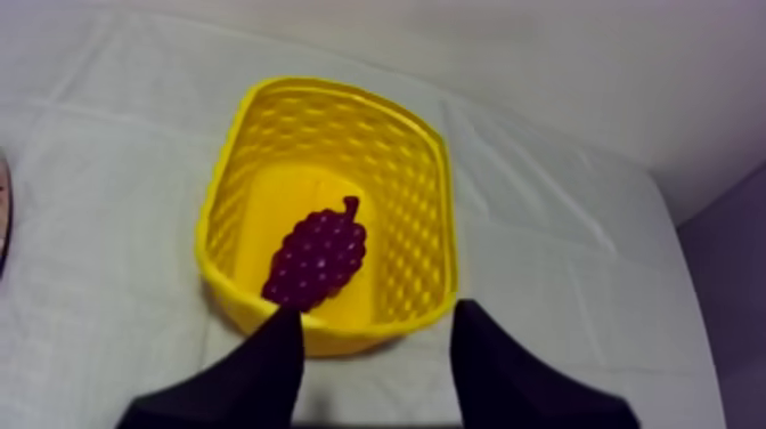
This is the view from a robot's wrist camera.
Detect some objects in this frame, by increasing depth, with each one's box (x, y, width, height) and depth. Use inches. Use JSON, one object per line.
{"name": "purple toy grapes", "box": [262, 196, 104, 115], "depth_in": 13.8}
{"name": "yellow plastic basket", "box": [196, 78, 261, 278], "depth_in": 16.6}

